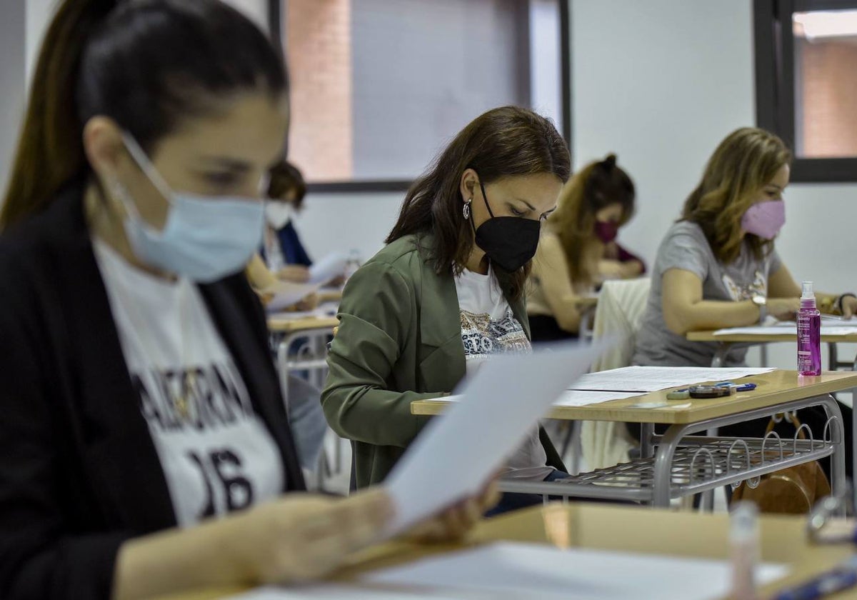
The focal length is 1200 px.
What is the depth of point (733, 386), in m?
2.25
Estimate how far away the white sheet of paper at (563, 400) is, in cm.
207.6
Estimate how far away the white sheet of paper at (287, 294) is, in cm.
443.4
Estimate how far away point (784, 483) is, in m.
2.74
